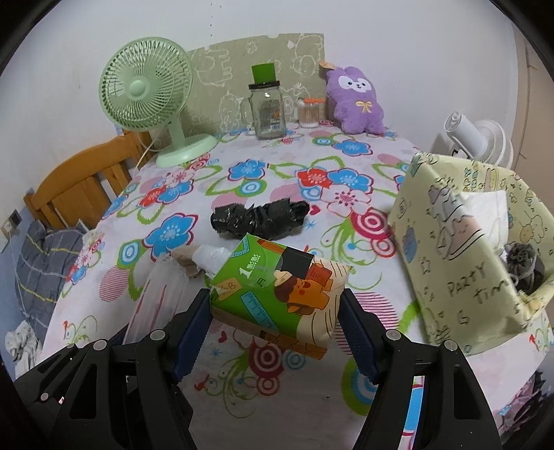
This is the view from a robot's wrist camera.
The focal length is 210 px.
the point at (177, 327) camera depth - 7.7 cm
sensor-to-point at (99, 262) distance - 24.3 cm
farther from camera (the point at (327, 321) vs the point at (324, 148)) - the point at (324, 148)
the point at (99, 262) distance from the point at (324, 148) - 45.5 cm
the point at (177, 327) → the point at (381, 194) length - 28.7 cm
